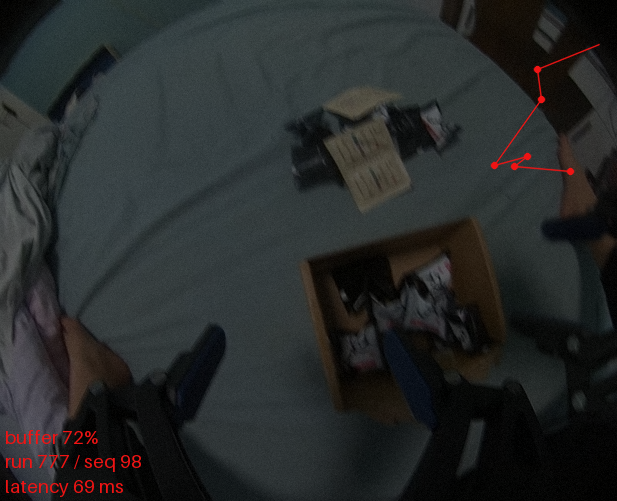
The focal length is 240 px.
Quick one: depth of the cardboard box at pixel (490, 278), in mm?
Its depth is about 170 mm.

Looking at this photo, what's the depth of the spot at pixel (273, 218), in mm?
266 mm.

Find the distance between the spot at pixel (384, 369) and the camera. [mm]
Estimated at 200 mm.

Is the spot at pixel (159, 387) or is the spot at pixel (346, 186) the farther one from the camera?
The spot at pixel (346, 186), I'd say.

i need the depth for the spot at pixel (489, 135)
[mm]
Depth: 253 mm.

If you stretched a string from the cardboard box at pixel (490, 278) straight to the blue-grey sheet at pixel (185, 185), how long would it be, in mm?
I get 372 mm.

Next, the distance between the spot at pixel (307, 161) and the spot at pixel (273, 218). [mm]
Somewhere around 76 mm.

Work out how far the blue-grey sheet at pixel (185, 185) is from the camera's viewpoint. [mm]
283 mm.

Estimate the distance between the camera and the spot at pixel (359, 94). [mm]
Depth: 267 mm.

